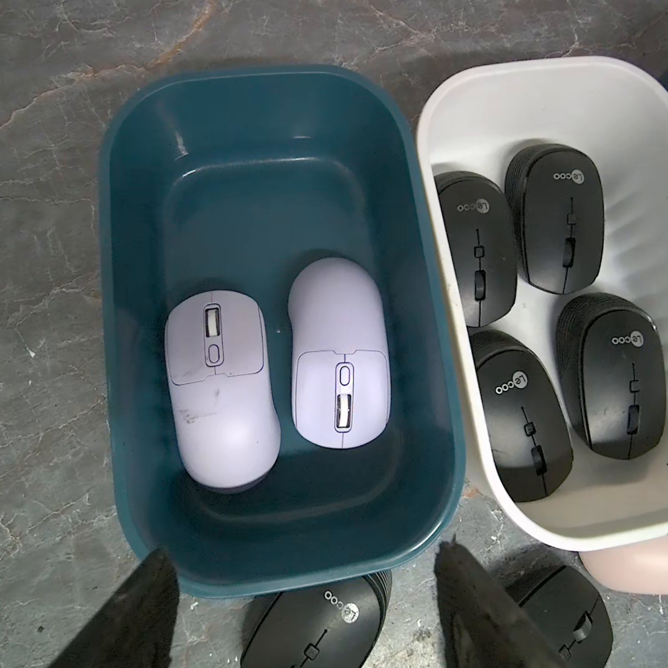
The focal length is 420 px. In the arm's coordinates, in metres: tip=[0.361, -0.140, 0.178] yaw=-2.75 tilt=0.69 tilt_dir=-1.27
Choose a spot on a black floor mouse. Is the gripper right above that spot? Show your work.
Black floor mouse: at (319, 626)
Going straight down, the gripper lands at: (289, 493)
Gap right in the image ≈ 0.015 m
Gap up in the image ≈ -0.060 m
Image right, in the arm's axes = (cos(yaw), sin(yaw)) = (cos(-2.75), sin(-2.75)) = (-0.924, -0.382)
Image up, in the arm's axes = (-sin(yaw), cos(yaw)) = (0.382, -0.924)
Move = gap right × image right + gap up × image up = 0.015 × (-0.924, -0.382) + (-0.060) × (0.382, -0.924) = (-0.037, 0.050) m
Goal = tip + move = (0.361, -0.140) + (-0.037, 0.050) = (0.324, -0.090) m
Length of the move = √((-0.037)² + 0.050²) = 0.062 m
Lined up (within 0.02 m)? 0.062 ≥ 0.02, so no
